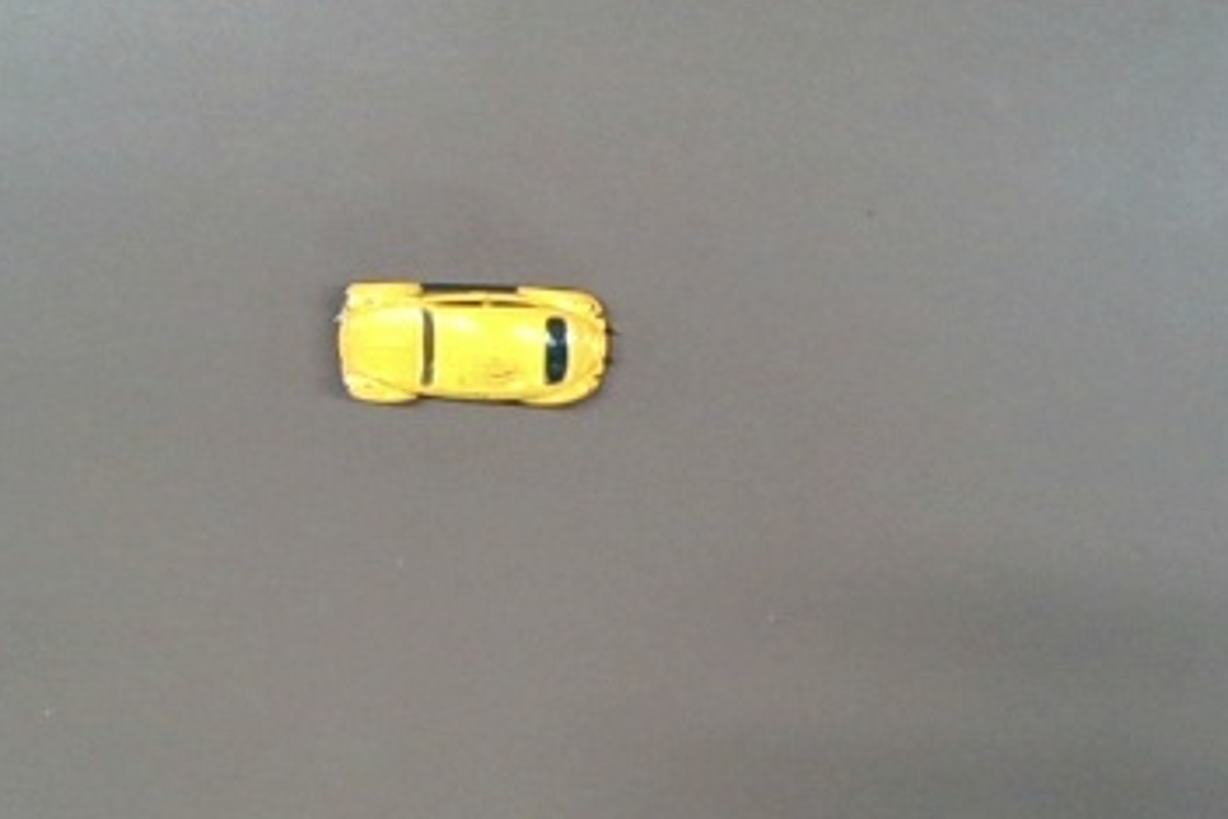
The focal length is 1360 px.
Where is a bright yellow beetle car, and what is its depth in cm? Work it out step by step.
Location: (411, 334)
Opposite edges: (340, 341), (606, 347)
Size in the image = sqrt((606 - 340)^2 + (347 - 341)^2) = 266 px
Real size ≈ 10.4 cm
Distance = focal length * real size / size in the image = 1360 * 10.4 / 266 = 53.2 cm
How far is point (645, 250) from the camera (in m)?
0.55
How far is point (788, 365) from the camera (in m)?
0.55
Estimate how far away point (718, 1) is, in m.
0.53
